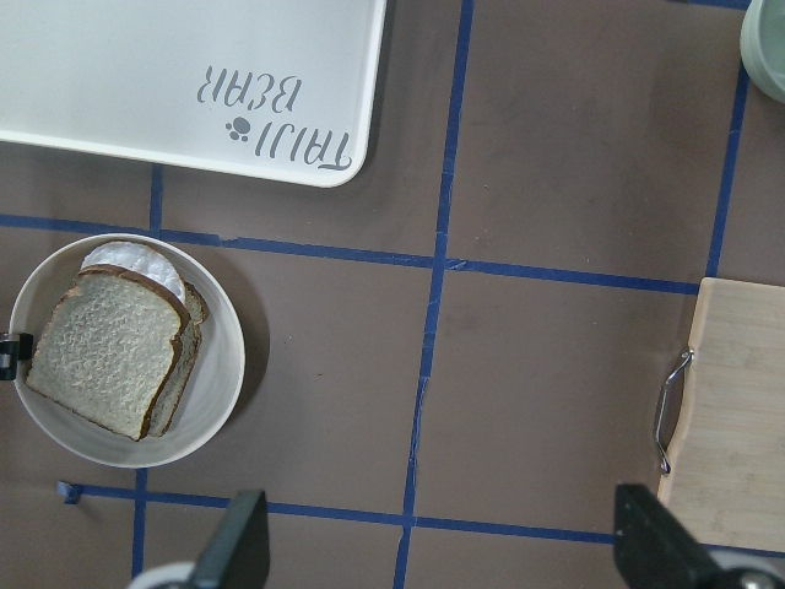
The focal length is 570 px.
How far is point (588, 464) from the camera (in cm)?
51.4
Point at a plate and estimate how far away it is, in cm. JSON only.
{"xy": [211, 393], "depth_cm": 49.4}
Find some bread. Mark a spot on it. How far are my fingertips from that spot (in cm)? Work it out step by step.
Where the fingertips would meet: pixel (436, 500), depth ≈ 16.0 cm
Bread: pixel (107, 356), depth ≈ 45.9 cm
Ahead = object depth - fingertip depth = 45.9 - 16.0 = 29.9 cm
Right of the fingertips ≈ -24.3 cm
Down from the fingertips ≈ -0.8 cm
Distance = sqrt(ahead^2 + right^2 + down^2) = sqrt(29.9^2 + (-24.3)^2 + (-0.8)^2) = 38.5 cm
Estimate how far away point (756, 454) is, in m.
0.496
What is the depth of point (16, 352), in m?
0.444
